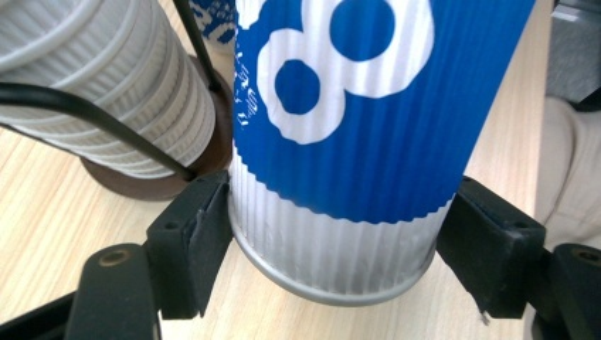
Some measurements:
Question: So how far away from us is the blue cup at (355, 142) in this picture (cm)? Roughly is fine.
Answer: ~5 cm

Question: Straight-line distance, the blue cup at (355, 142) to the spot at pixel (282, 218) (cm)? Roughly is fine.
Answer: ~2 cm

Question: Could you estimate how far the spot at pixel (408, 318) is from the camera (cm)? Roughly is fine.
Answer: ~19 cm

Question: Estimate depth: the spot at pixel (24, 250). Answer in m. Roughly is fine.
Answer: ~0.19 m

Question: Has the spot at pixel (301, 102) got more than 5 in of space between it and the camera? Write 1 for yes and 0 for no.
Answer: 0

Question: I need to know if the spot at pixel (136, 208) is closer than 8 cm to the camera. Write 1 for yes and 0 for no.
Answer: 0

